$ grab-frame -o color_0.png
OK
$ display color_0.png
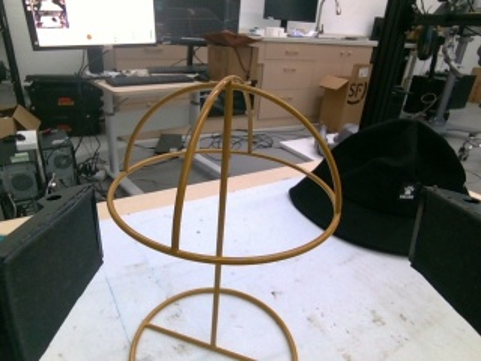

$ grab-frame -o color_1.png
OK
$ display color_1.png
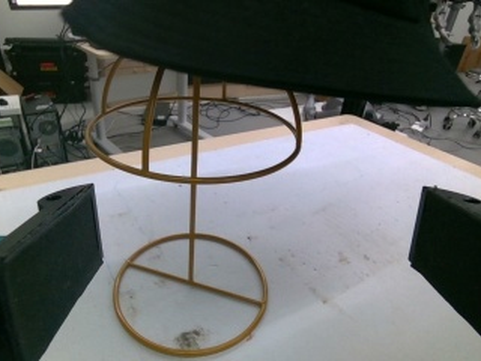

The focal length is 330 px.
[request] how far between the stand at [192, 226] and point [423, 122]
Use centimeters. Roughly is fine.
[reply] Around 326 cm
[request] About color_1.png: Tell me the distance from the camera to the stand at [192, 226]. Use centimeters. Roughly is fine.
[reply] Around 30 cm
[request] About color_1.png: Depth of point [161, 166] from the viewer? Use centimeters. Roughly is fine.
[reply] Around 56 cm
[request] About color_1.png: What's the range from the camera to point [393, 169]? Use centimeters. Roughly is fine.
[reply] Around 63 cm
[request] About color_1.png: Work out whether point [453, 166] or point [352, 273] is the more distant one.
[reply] Point [453, 166]
